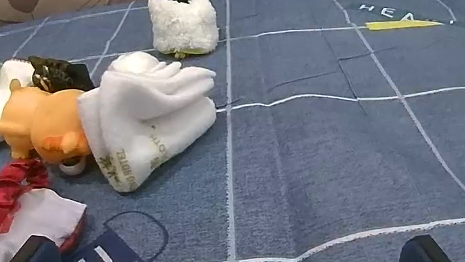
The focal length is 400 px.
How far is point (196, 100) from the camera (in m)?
0.231
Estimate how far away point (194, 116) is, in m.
0.234
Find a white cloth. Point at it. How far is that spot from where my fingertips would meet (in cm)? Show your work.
Where the fingertips would meet: pixel (234, 233), depth ≈ 12.9 cm
White cloth: pixel (147, 110), depth ≈ 20.8 cm
Ahead = object depth - fingertip depth = 20.8 - 12.9 = 7.9 cm
Right of the fingertips ≈ -4.5 cm
Down from the fingertips ≈ -4.3 cm
Distance = sqrt(ahead^2 + right^2 + down^2) = sqrt(7.9^2 + (-4.5)^2 + (-4.3)^2) = 10.1 cm
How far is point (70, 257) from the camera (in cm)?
18.1
